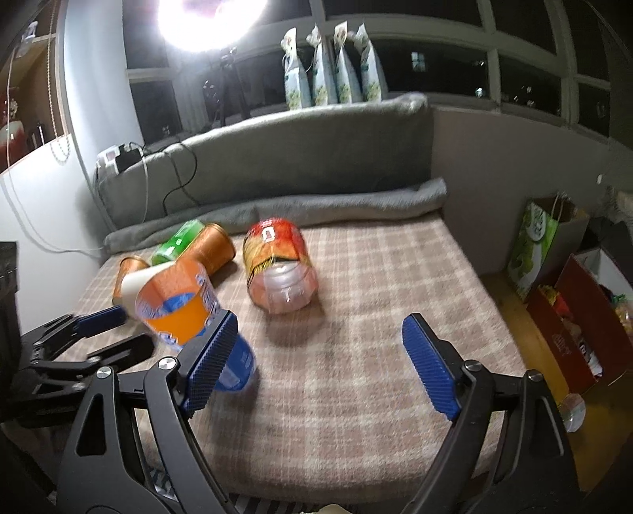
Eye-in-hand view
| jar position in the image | <281, 269> |
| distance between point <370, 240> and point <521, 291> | 463 millimeters |
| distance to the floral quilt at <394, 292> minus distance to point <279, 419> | Floral quilt not found |
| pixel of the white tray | Can't see any white tray |
